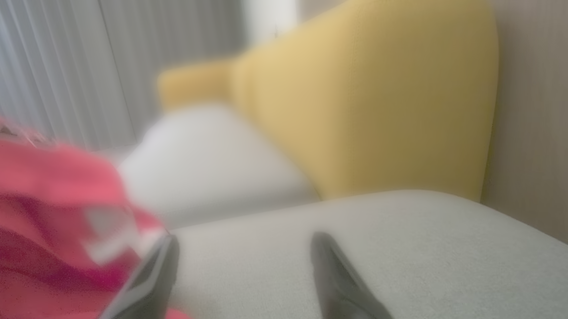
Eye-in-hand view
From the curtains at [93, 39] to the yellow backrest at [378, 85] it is 144.4 inches.
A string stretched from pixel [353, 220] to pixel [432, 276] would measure 5.4 inches.
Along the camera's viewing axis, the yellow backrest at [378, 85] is 24.3 inches out.
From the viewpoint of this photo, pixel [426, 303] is 10.7 inches away.
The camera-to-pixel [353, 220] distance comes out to 17.0 inches.
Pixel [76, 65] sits 133.5 inches from the camera.
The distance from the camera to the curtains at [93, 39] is 133.4 inches.
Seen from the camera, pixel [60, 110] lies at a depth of 135.1 inches.
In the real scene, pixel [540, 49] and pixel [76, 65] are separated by 153.3 inches, point to point.
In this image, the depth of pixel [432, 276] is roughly 12.1 inches.
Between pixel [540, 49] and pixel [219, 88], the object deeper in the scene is pixel [219, 88].
